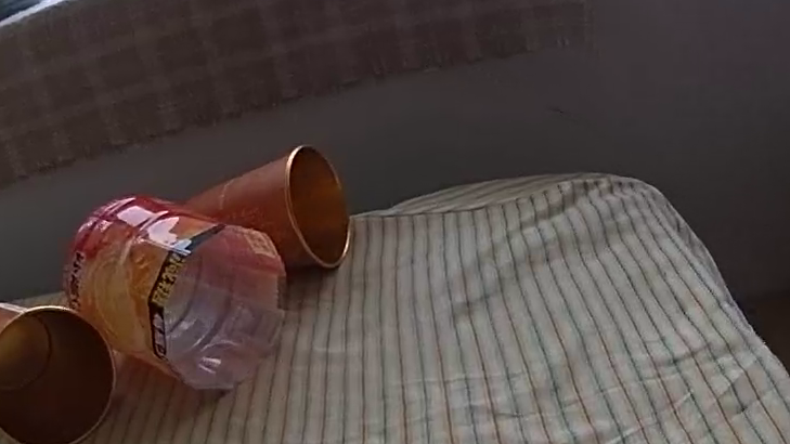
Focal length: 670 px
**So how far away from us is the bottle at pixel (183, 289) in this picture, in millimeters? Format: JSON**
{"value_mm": 274}

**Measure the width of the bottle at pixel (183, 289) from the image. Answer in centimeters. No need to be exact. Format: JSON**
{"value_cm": 7}

